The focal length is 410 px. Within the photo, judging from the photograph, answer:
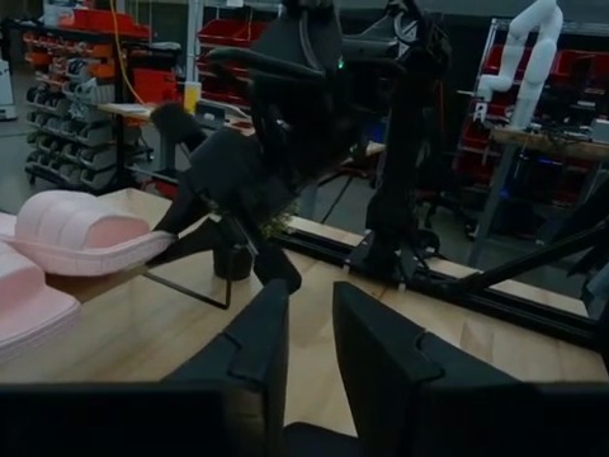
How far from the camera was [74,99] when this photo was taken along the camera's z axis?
3004 mm

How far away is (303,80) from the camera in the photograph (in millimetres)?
280

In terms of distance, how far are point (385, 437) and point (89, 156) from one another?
3.52m

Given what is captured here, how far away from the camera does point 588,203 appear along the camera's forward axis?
2.27 meters

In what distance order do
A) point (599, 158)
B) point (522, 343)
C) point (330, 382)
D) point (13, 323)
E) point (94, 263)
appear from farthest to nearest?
point (599, 158)
point (522, 343)
point (330, 382)
point (94, 263)
point (13, 323)

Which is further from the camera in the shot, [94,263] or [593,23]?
[593,23]

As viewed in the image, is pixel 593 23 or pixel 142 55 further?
pixel 593 23

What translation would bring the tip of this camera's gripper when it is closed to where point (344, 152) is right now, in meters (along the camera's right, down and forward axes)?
(0.031, -0.083, 0.237)

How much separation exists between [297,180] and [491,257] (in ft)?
9.23

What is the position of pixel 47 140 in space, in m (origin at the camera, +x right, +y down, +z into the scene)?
(-2.172, -0.747, 3.300)

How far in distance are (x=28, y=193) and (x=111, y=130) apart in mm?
866

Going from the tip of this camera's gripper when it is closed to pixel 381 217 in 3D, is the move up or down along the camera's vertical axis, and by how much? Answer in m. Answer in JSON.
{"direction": "up", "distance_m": 0.039}

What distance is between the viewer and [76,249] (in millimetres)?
313

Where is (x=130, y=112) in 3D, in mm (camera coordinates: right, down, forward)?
(-1200, -798, 2736)

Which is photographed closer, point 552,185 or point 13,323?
point 13,323

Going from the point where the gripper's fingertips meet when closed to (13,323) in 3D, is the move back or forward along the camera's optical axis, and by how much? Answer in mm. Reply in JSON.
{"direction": "forward", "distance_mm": 164}

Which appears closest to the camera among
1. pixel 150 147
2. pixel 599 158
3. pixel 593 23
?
pixel 599 158

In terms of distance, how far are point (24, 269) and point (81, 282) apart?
80 millimetres

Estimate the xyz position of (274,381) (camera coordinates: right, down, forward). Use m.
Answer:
(-0.005, 0.026, 0.071)

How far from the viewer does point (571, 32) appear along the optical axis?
15.109 feet

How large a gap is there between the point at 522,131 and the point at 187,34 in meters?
4.87

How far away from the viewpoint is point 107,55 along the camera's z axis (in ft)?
9.64

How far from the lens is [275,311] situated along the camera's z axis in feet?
0.27

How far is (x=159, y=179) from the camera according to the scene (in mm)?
3155

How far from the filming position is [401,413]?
6.5cm

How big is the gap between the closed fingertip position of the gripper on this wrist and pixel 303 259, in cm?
73.6

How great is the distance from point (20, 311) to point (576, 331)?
788 millimetres
